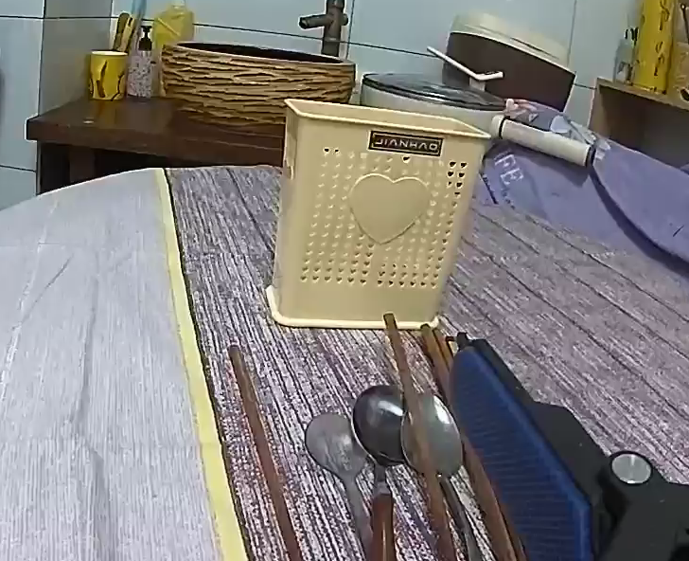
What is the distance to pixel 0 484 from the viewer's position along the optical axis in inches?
8.94

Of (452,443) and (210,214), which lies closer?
(452,443)

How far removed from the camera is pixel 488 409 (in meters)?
0.104

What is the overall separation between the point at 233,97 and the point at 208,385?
720mm

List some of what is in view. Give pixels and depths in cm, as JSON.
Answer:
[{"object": "round table", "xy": [42, 417], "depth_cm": 27.7}, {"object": "single chopstick", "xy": [283, 521], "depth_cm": 25.8}]

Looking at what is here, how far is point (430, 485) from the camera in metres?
0.291

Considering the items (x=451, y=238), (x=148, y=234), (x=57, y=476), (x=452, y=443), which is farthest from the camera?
(x=148, y=234)

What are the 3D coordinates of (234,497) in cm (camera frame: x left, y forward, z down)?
(4.8, 26.6, 10.6)

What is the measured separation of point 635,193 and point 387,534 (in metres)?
0.875

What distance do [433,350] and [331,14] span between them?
101.4cm

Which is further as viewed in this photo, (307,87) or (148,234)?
(307,87)

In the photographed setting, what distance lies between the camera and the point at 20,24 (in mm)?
868

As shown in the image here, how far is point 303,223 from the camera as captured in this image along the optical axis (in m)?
0.397

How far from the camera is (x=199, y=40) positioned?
4.197 ft

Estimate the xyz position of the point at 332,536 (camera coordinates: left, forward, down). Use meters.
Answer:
(0.000, 0.255, 0.120)

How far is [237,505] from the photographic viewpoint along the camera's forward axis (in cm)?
26.2

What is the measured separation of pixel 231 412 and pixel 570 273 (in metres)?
0.441

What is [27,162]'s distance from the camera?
98.1 centimetres
